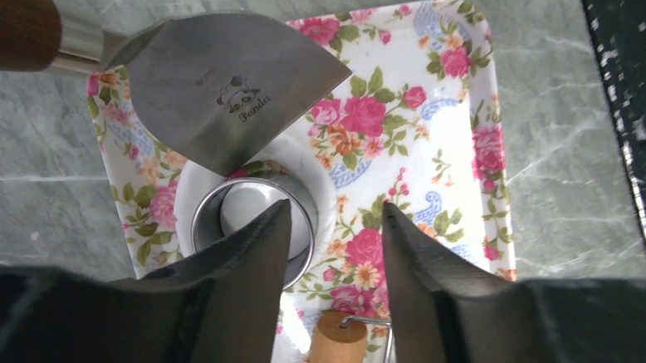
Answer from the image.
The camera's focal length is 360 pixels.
Which horizontal direction does the scraper take toward the floral tray at (449, 173) in this image, right or left?
Answer: right
To reach the scraper in this image, which way should the floral tray at (449, 173) go vertically?
Answer: up
Does a forward translation of 0.72 inches leave the gripper's fingertips short of the point level with the scraper?
Answer: Yes.
